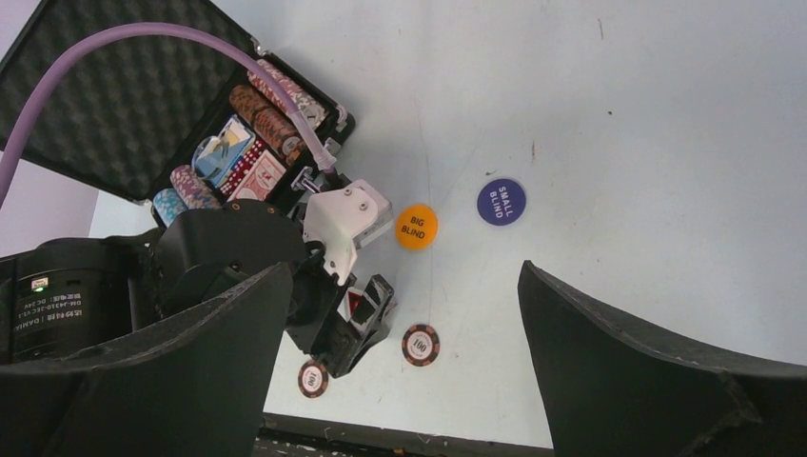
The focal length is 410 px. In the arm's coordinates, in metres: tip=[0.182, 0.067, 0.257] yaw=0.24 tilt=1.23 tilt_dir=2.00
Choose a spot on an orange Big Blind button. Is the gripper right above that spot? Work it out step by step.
Orange Big Blind button: pixel (416, 228)
Where the gripper would land: (532, 319)
Offset right in the picture ≈ -0.113 m
Offset up in the picture ≈ 0.099 m
Picture right, in the arm's axes = (cos(yaw), sin(yaw)) = (cos(0.24), sin(0.24)) = (0.971, 0.238)
Picture up, in the arm's axes = (-sin(yaw), cos(yaw)) = (-0.238, 0.971)
Move = offset right × picture right + offset up × picture up = -0.113 × (0.971, 0.238) + 0.099 × (-0.238, 0.971) = (-0.133, 0.069) m
Target = tip + move = (0.182, 0.067) + (-0.133, 0.069) = (0.049, 0.136) m
Length of the move = √((-0.133)² + 0.069²) = 0.150 m
Lined up (within 0.02 m)? 0.150 ≥ 0.02, so no
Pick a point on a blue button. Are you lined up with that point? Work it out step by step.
Blue button: pixel (502, 197)
Where the gripper would land: (532, 319)
Offset right in the picture ≈ -0.019 m
Offset up in the picture ≈ 0.118 m
Picture right, in the arm's axes = (cos(yaw), sin(yaw)) = (cos(0.24), sin(0.24)) = (0.971, 0.238)
Picture up, in the arm's axes = (-sin(yaw), cos(yaw)) = (-0.238, 0.971)
Move = offset right × picture right + offset up × picture up = -0.019 × (0.971, 0.238) + 0.118 × (-0.238, 0.971) = (-0.047, 0.110) m
Target = tip + move = (0.182, 0.067) + (-0.047, 0.110) = (0.135, 0.177) m
Length of the move = √((-0.047)² + 0.110²) = 0.120 m
Lined up (within 0.02 m)? 0.120 ≥ 0.02, so no
